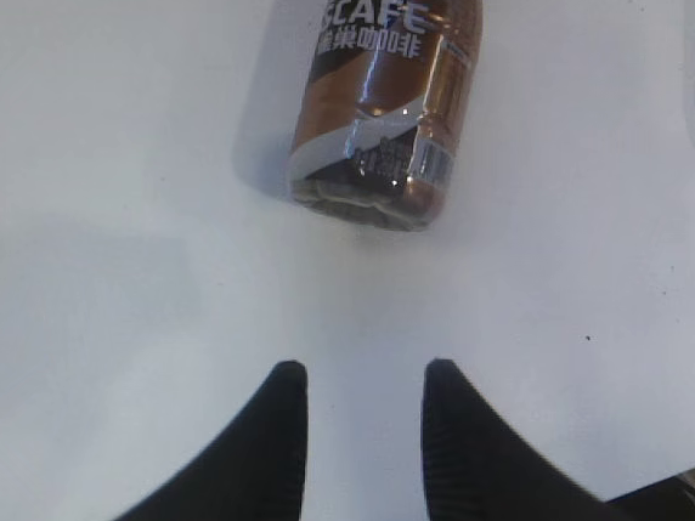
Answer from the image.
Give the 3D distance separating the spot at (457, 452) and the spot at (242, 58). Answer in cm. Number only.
19.7
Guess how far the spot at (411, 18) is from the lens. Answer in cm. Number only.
19.1
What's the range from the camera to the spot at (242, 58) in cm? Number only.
24.2
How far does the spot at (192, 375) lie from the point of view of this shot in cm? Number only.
24.0
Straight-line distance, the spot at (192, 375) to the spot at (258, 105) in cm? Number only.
11.2
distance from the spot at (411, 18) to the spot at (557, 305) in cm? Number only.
13.7
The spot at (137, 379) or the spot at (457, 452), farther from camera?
spot at (137, 379)
